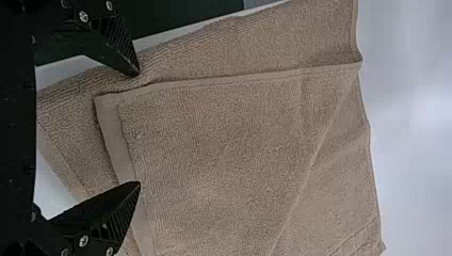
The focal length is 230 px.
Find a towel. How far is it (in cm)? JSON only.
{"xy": [224, 154], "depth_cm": 23.9}
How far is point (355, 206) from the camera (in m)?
0.343
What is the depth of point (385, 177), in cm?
37.2
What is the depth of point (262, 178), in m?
0.263
